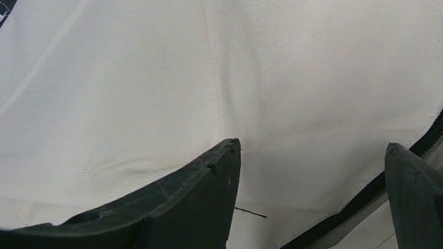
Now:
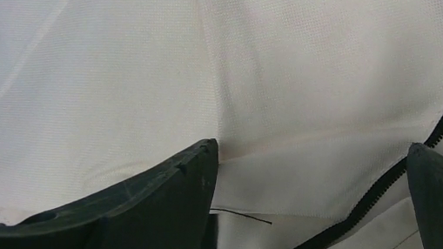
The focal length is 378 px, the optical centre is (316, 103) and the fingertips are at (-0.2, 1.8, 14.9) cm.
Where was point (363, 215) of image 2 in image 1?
[359, 209]
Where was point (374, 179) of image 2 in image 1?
[371, 176]
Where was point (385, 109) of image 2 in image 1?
[377, 111]
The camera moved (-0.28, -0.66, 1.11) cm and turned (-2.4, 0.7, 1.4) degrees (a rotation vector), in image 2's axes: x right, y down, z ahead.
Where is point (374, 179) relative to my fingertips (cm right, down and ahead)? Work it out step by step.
Match in image 1: (371, 176)
Lens distortion: small
Corrected for the turn = (371, 176) rotated by (2.4, -0.7, -1.4) degrees = (367, 158)
Parallax in y = 158 - 179 = -21 px
Pixels from centre = 158 - 103 = 55 px
Depth = (focal length * move down - pixels from centre * move ahead) / parallax = (378 * (-0.66) - 55 * 1.11) / (-21) = (-249.48 - 61.05) / (-21) = -310.53 / (-21) = 14.8 cm
Right of the camera = (x - centre x) * depth / focal length = (374 - 316) * 14.8 / 378 = 2.3 cm
Down from the camera = (y - centre y) * depth / focal length = (179 - 103) * 14.8 / 378 = 3.0 cm
Offset = (right, down, depth) - fingertips = (2.3, 3.0, 14.8) - (-0.2, 1.8, 14.9) = (2.5, 1.2, -0.1) cm
Would the fingertips close on that exact spot? maybe
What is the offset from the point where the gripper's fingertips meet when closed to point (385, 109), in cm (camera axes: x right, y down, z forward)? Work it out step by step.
Match in image 1: (377, 111)
Lens distortion: small
Corrected for the turn = (377, 111) rotated by (2.4, -0.7, -1.4) degrees = (372, 94)
Parallax in y = 94 - 109 = -15 px
Pixels from centre = 94 - 103 = -9 px
Depth = (focal length * move down - pixels from centre * move ahead) / parallax = (378 * (-0.66) - (-9) * 1.11) / (-15) = (-249.48 - (-9.99)) / (-15) = -239.49 / (-15) = 16.0 cm
Right of the camera = (x - centre x) * depth / focal length = (385 - 316) * 16.0 / 378 = 2.9 cm
Down from the camera = (y - centre y) * depth / focal length = (109 - 103) * 16.0 / 378 = 0.3 cm
Offset = (right, down, depth) - fingertips = (2.9, 0.3, 16.0) - (-0.2, 1.8, 14.9) = (3.1, -1.5, 1.1) cm
Would the fingertips close on that exact spot? no
